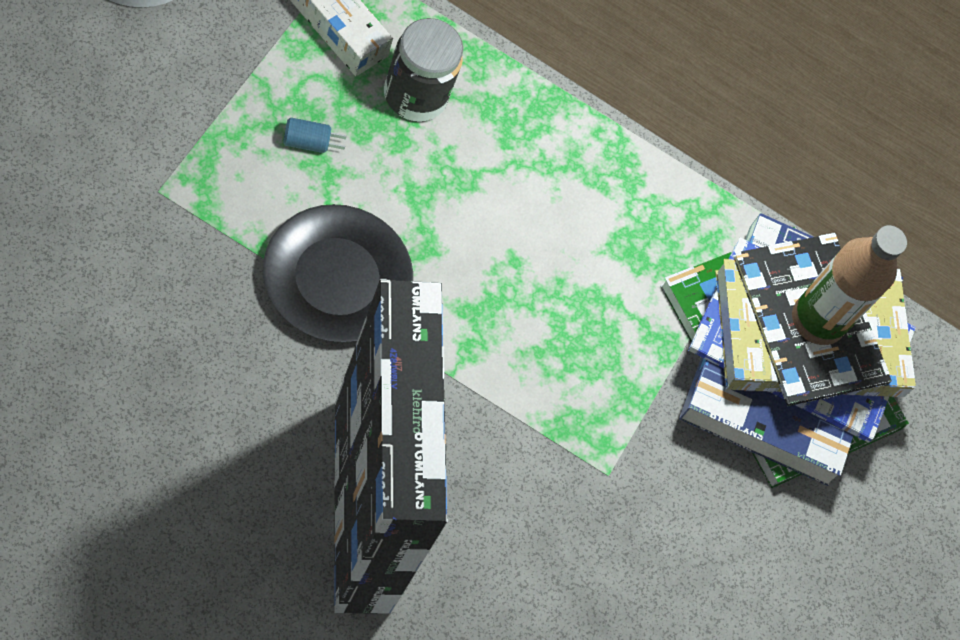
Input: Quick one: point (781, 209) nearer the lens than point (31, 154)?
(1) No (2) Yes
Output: 1
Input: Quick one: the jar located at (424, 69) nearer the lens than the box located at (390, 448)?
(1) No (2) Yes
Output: 1
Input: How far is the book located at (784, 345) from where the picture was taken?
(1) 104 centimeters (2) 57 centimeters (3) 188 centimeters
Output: 3
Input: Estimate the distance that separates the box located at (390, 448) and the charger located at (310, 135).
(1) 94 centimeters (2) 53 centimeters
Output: 2
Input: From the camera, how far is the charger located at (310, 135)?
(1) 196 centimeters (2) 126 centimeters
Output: 1
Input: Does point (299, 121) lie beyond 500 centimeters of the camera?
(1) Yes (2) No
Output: 2
